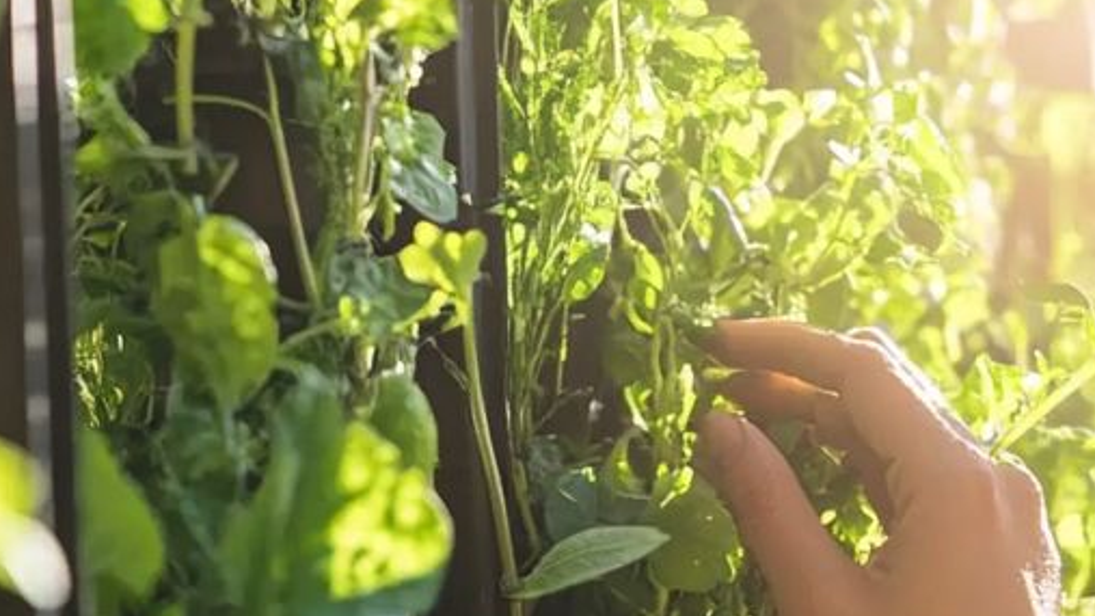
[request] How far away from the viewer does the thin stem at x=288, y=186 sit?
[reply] approximately 1034 mm
